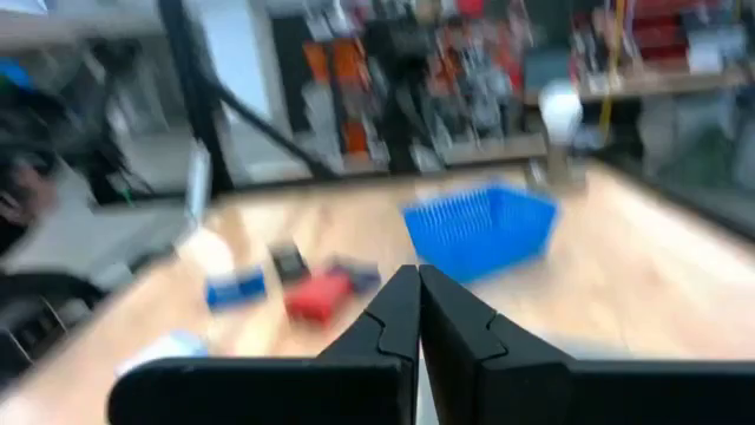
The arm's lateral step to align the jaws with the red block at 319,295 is 6.7 centimeters left.
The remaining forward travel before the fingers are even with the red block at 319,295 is 21.1 centimeters.
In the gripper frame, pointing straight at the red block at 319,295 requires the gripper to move down.
